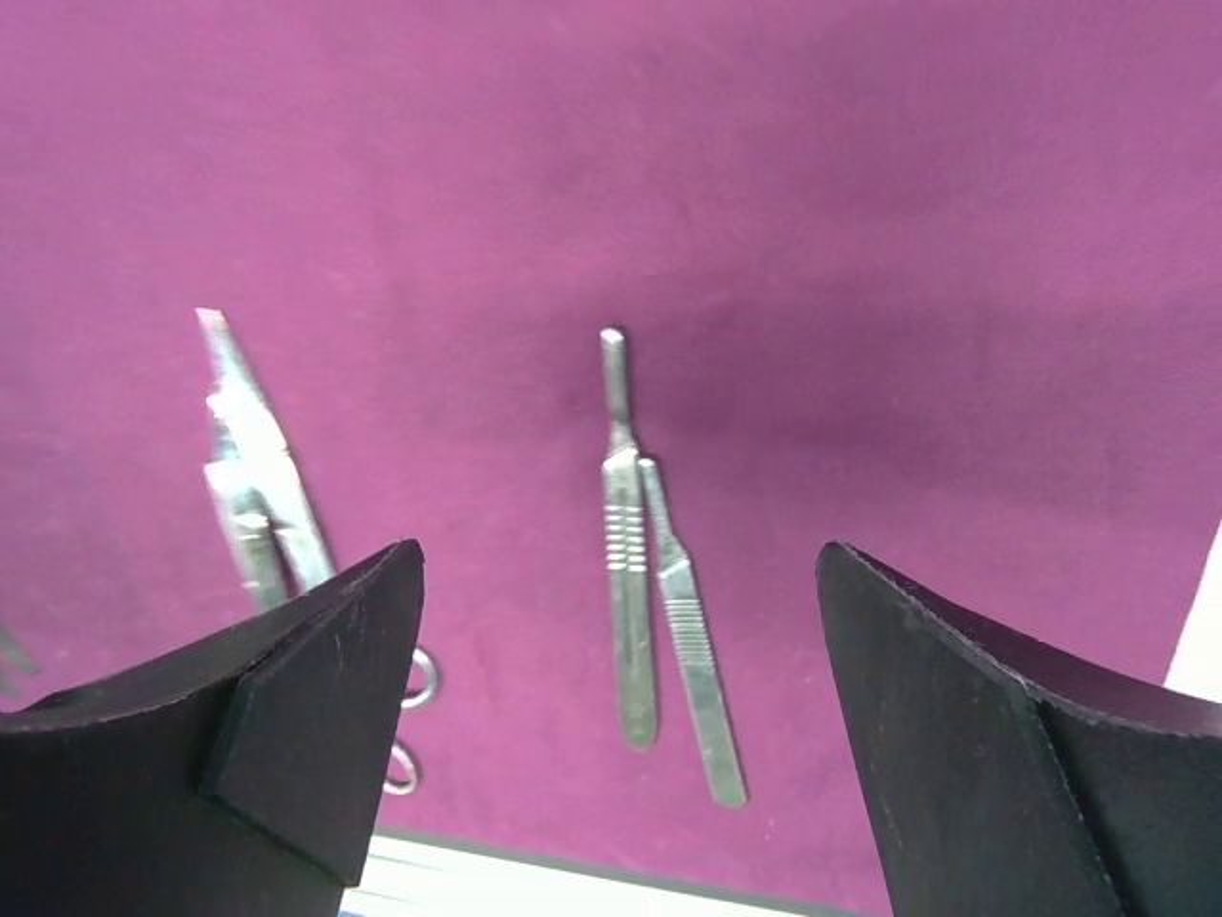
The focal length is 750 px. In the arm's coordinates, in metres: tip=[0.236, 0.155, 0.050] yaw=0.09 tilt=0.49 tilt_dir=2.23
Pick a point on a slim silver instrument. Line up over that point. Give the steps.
Slim silver instrument: at (621, 482)
Spot straight below the gripper: (665, 472)
Error right in the picture ~ -0.010 m
Error up in the picture ~ -0.005 m
Picture right, in the arm's axes = (cos(yaw), sin(yaw)) = (cos(0.09), sin(0.09)) = (0.996, 0.090)
Picture up, in the arm's axes = (-sin(yaw), cos(yaw)) = (-0.090, 0.996)
Move = error right * picture right + error up * picture up = -0.010 * (0.996, 0.090) + (-0.005) * (-0.090, 0.996) = (-0.010, -0.006) m
Target = tip + move = (0.236, 0.155) + (-0.010, -0.006) = (0.226, 0.149) m
Distance to move = sqrt((-0.010)**2 + (-0.006)**2) = 0.012 m
Lined up already (within 0.02 m)? 0.012 < 0.02, so yes
